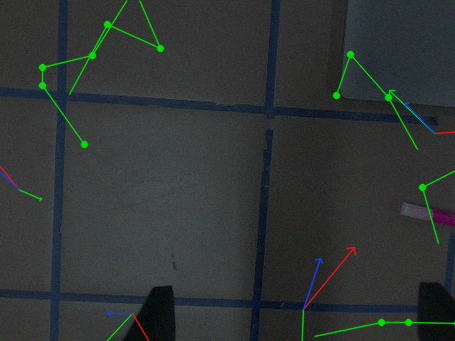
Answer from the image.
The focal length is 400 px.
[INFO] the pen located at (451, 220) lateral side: right
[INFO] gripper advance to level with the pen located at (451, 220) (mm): 326
